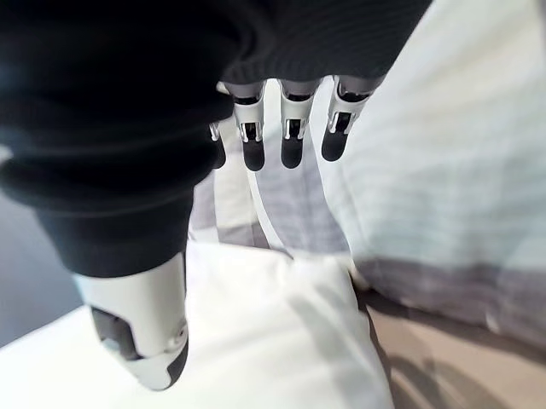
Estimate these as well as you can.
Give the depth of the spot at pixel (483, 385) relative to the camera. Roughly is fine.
14 cm

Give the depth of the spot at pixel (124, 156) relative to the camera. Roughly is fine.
5 cm

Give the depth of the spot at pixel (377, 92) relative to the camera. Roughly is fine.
18 cm

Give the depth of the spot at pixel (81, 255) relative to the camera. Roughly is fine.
6 cm

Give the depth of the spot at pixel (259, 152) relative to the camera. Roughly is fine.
18 cm

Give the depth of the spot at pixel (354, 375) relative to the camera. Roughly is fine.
19 cm

